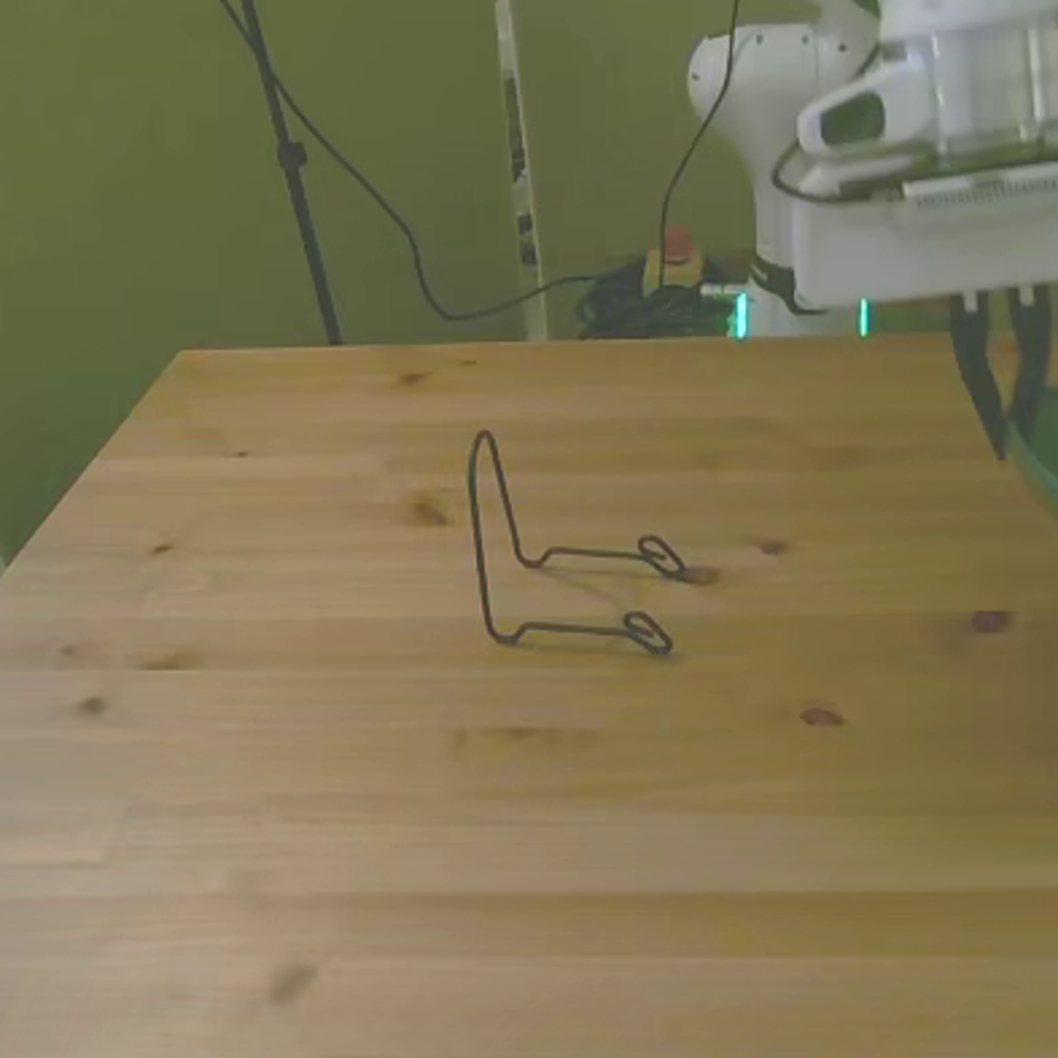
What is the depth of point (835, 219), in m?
0.527
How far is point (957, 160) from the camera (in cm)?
49.0
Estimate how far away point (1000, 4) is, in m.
0.451
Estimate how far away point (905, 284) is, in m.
0.529
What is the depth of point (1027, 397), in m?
0.542
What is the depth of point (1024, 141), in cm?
48.4
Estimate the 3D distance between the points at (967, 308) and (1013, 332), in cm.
2.6
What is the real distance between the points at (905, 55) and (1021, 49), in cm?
4.9
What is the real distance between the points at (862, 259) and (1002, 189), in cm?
7.4
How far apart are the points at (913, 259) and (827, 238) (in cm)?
4.4
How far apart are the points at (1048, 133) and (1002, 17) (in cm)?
6.3
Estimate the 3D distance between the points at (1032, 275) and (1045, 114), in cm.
8.0
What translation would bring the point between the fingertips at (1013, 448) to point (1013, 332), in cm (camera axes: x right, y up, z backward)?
-1.2, 6.0, 3.5
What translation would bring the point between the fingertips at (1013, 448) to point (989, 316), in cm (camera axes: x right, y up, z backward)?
-2.5, 6.8, 3.5
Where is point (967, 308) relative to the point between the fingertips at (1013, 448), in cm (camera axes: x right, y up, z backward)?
-3.5, 7.2, 3.4
